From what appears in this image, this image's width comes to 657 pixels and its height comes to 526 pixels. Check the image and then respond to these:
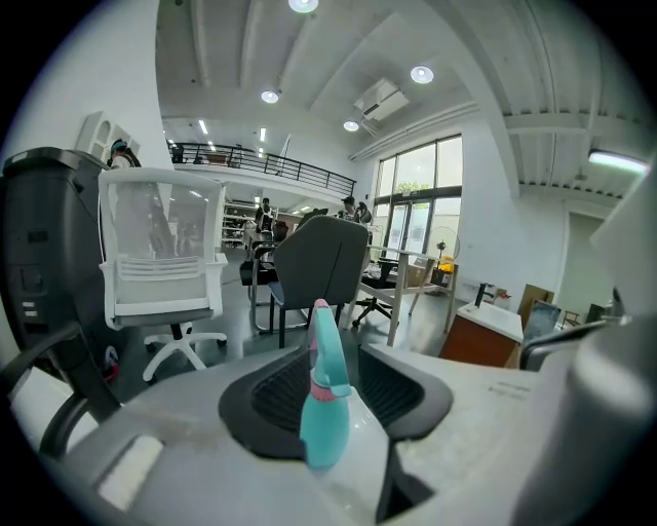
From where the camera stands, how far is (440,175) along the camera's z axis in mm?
3185

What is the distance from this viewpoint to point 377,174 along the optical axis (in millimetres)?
5017

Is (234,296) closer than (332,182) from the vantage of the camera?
Yes

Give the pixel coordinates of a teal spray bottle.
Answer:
(322, 411)

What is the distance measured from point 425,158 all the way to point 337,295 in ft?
16.59

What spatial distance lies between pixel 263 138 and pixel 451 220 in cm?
683.4

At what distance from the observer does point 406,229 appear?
13.893 ft

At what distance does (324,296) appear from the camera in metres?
0.69

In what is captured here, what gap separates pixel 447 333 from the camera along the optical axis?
52.12 inches

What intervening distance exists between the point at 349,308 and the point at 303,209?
6.09 meters

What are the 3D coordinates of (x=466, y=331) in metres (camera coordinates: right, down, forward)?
(0.777, 0.373, 0.681)

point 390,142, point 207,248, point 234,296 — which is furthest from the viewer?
point 390,142

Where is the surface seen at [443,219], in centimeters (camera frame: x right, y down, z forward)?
(279.1, -116.6, 324.9)

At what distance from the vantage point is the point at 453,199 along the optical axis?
9.826 ft

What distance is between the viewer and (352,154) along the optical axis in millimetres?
5332

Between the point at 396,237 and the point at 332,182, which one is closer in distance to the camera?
the point at 396,237

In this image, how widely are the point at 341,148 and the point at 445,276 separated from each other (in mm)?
5653

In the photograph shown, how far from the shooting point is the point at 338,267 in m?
0.66
